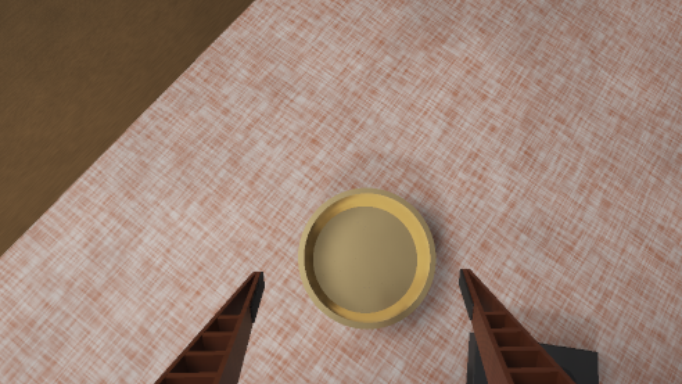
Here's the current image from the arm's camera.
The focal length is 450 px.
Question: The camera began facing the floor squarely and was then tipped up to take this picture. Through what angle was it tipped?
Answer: 13 degrees

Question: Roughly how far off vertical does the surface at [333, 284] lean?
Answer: 90 degrees

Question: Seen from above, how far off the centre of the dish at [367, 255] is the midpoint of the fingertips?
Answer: 1.8 centimetres

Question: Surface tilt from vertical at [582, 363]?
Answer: 90 degrees

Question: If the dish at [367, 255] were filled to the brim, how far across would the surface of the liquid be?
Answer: 7.2 centimetres

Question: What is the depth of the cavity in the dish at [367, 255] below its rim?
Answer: 1.6 centimetres

